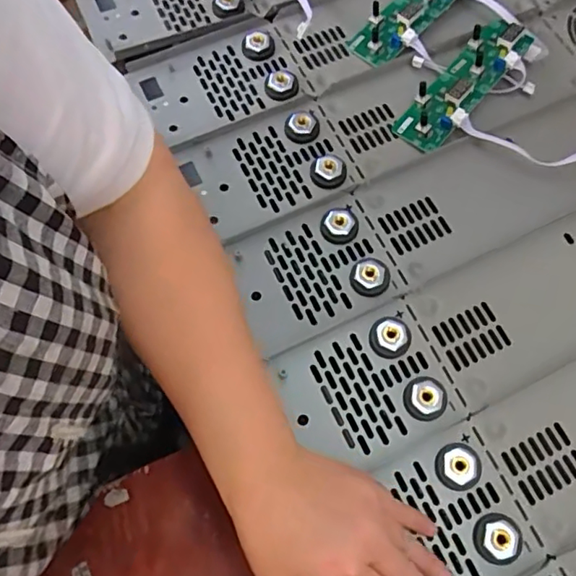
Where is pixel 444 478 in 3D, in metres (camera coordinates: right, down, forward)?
(0.107, 0.130, 0.374)

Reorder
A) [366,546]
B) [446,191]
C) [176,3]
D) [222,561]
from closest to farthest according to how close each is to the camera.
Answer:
1. [366,546]
2. [222,561]
3. [446,191]
4. [176,3]

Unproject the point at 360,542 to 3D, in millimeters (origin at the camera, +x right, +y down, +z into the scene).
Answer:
(40, 140, 306)

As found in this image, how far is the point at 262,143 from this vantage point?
485 mm

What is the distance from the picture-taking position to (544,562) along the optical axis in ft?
1.17

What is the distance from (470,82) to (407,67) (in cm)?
6.2

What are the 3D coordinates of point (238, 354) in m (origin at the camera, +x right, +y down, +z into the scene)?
(-0.027, 0.037, 0.310)

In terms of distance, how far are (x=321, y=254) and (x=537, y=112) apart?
24.4 cm

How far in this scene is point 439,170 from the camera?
1.543 ft

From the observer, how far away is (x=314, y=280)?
43.8 centimetres

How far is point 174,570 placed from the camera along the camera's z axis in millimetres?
409

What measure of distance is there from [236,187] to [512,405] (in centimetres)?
27.7

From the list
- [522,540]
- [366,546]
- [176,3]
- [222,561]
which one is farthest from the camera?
[176,3]

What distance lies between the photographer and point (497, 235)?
1.463 feet

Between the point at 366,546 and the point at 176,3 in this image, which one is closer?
the point at 366,546

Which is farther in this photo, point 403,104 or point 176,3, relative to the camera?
point 176,3

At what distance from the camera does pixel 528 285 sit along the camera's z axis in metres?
0.43

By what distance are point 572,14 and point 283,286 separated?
40.6 centimetres

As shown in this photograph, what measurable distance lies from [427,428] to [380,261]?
131mm

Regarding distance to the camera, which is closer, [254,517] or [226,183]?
[254,517]

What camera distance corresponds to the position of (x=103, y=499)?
0.43 m

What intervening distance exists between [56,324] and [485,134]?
38.2 centimetres

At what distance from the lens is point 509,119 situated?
19.20 inches
